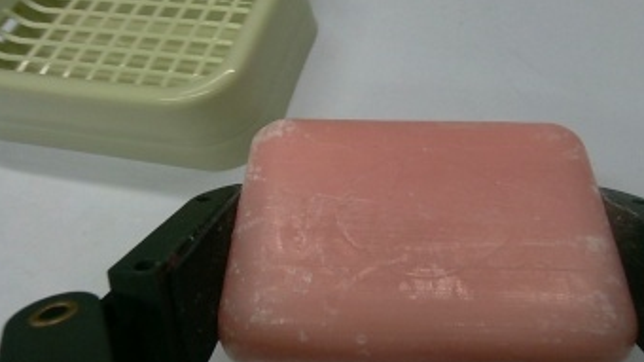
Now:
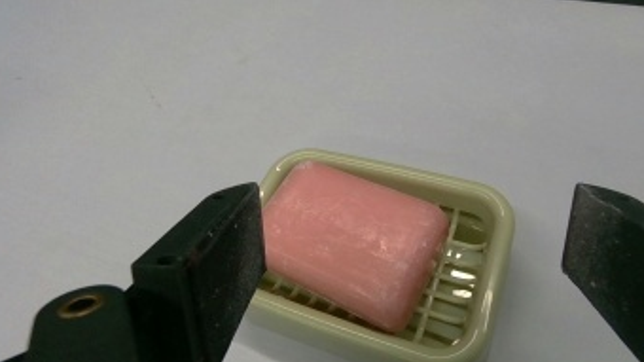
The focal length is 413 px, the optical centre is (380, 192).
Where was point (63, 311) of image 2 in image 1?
on the gripper
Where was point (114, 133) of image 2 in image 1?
out of view
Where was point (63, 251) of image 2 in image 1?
out of view
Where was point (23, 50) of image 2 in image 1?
out of view
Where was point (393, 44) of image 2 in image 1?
out of view
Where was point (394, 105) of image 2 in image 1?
out of view
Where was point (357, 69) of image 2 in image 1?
out of view
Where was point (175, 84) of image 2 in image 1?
out of view
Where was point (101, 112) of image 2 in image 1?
out of view
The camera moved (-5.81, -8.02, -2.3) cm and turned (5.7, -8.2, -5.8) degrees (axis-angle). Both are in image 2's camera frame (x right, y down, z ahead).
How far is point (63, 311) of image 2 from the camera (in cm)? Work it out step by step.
Match in image 1: it moves with the camera, so can't triangulate
Depth by eye ≈ 6.2 cm
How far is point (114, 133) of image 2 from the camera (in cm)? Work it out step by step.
Match in image 1: out of view, so can't triangulate
Depth by eye ≈ 29.3 cm
